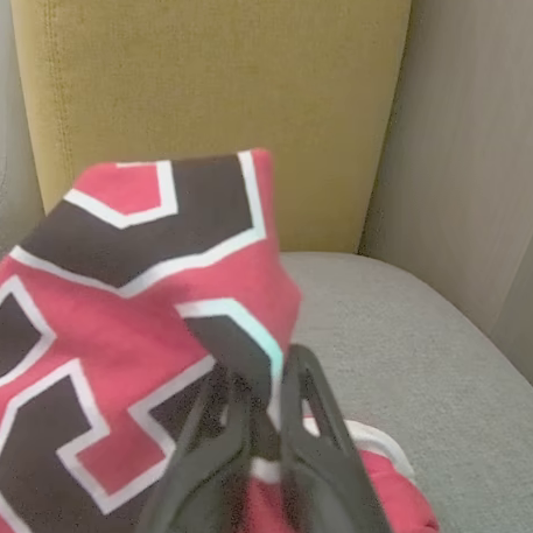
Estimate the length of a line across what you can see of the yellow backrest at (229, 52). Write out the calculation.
True size ~ 29.1 cm
Edge pixels: (18, 52), (400, 52)
Size in the image = 400 - 18 = 382 px
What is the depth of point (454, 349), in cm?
38.2
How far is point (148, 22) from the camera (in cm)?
38.9
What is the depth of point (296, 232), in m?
0.532
